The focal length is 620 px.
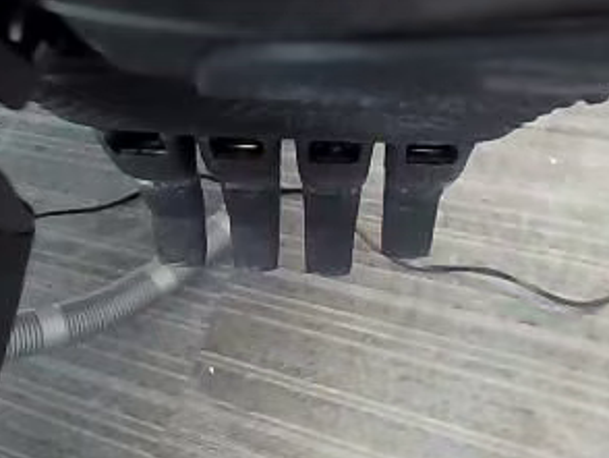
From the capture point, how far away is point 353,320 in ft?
1.896

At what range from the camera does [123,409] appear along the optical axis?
1.971 feet

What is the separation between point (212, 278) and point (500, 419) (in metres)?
0.298

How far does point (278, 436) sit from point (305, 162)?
47.3 centimetres

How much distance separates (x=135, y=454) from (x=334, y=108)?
1.841 feet

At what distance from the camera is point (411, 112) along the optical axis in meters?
0.088

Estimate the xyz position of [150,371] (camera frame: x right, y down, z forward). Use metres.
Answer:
(-0.148, 0.136, 0.608)

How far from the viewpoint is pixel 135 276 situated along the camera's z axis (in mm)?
646

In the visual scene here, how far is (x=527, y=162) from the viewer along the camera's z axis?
59.9 cm

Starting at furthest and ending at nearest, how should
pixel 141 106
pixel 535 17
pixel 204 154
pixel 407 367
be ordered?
pixel 407 367
pixel 204 154
pixel 141 106
pixel 535 17

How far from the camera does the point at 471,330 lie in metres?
0.549

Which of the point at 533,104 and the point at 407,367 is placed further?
the point at 407,367

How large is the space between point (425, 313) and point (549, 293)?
0.357 ft

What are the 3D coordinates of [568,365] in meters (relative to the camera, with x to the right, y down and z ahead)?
(0.218, 0.112, 0.518)

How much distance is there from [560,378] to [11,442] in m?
0.509

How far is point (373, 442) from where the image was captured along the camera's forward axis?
0.532m

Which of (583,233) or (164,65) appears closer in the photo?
(164,65)

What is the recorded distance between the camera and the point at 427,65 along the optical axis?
6.8cm

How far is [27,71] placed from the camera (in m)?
0.075

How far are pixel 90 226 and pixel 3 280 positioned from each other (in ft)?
2.140

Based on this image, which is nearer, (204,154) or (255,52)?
(255,52)

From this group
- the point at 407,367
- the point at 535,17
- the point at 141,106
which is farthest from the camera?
the point at 407,367

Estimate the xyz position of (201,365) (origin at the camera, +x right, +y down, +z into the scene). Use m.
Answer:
(-0.097, 0.128, 0.597)
